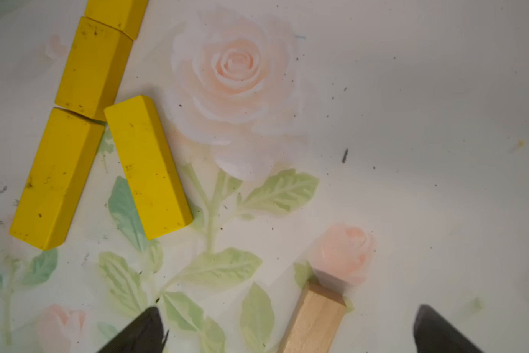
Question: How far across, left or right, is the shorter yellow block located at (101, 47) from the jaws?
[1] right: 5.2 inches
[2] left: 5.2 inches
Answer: [2] left: 5.2 inches

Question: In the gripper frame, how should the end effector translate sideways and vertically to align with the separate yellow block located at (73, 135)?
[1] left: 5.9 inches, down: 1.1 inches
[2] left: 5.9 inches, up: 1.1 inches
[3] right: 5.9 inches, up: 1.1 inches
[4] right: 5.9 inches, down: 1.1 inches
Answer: [2] left: 5.9 inches, up: 1.1 inches

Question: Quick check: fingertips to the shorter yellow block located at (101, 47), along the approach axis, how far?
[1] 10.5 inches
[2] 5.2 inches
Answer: [2] 5.2 inches

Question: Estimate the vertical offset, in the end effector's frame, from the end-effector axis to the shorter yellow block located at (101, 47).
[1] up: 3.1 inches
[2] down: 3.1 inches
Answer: [1] up: 3.1 inches

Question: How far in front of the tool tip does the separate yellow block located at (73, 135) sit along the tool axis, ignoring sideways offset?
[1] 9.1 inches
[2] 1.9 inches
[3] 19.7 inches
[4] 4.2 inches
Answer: [4] 4.2 inches

